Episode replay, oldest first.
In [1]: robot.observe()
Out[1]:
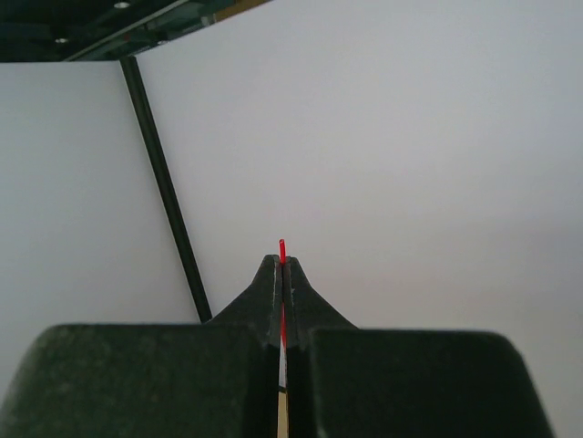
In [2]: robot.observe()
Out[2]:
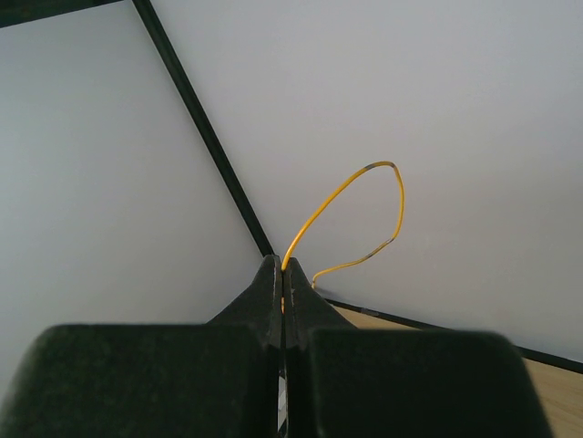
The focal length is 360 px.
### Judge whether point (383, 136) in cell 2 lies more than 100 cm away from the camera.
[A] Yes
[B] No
B

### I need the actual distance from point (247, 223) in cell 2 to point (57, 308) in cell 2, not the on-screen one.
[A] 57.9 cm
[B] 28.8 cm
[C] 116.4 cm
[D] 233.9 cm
A

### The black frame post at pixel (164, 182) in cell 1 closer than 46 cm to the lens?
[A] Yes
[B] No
B

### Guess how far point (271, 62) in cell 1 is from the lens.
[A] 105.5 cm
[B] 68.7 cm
B

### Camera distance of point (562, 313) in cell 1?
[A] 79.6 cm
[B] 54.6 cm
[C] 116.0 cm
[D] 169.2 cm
B

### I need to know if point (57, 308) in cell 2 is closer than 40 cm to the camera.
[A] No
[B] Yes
A

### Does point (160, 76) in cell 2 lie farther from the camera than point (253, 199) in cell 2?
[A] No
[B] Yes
A

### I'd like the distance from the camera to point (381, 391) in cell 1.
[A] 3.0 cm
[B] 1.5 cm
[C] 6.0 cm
A

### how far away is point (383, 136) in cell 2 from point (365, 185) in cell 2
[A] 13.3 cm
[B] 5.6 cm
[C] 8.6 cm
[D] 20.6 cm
A

